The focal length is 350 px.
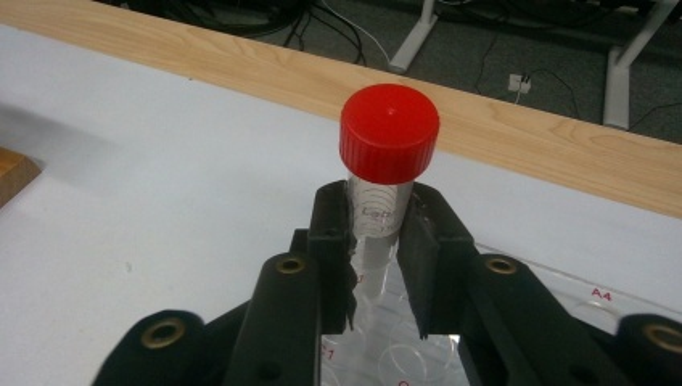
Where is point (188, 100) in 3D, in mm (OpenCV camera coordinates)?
(-117, -71, 271)

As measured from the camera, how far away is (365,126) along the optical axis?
6.5 centimetres

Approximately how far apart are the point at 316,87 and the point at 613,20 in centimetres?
182.8

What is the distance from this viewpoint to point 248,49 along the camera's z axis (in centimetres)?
34.8

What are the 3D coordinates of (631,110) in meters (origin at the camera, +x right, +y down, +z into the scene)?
(0.984, -0.278, 1.174)

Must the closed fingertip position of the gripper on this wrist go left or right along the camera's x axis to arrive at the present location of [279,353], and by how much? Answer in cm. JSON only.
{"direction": "left", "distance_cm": 1.8}

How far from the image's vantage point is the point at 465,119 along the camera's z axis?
0.934ft

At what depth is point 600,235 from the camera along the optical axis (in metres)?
0.20

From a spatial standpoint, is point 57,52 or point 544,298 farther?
point 57,52

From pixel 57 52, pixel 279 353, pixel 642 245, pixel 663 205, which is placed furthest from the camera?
pixel 57 52

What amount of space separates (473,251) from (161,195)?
0.657 feet

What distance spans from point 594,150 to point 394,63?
112.1 centimetres

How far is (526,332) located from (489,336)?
1.3cm

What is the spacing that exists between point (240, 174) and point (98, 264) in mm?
92

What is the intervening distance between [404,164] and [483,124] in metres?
0.24

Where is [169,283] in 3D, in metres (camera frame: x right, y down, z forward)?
(-0.090, 0.048, 0.183)

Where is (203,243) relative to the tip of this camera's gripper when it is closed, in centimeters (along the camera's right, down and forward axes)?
(-8.6, 2.3, 8.5)

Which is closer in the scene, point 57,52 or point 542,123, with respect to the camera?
point 542,123

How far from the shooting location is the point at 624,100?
1.15 metres

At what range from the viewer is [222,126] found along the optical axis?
0.832 feet

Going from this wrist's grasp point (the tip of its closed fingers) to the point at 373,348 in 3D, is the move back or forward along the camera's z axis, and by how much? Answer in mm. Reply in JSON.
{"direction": "forward", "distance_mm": 40}

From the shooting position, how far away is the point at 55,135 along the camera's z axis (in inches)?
9.78

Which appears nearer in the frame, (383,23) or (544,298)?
(544,298)

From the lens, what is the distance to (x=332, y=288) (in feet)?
0.26

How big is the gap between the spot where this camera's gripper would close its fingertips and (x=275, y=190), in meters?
0.12

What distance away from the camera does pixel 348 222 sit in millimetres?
87

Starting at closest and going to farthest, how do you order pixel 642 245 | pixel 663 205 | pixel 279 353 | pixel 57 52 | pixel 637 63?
pixel 279 353 < pixel 642 245 < pixel 663 205 < pixel 57 52 < pixel 637 63
